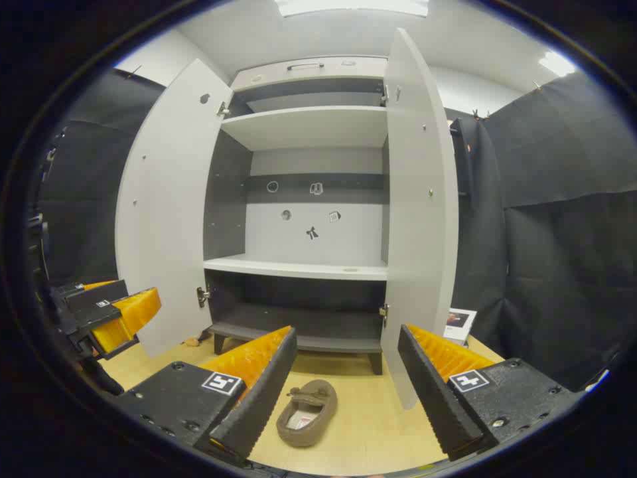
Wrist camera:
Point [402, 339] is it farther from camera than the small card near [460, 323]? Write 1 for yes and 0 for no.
0
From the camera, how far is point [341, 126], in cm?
Approx. 53.2 cm
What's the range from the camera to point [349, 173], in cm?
Approx. 69.2 cm
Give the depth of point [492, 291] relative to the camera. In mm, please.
Approx. 803 mm
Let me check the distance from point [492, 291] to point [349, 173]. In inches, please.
Approx. 39.0 in
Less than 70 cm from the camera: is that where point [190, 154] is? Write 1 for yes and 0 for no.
1
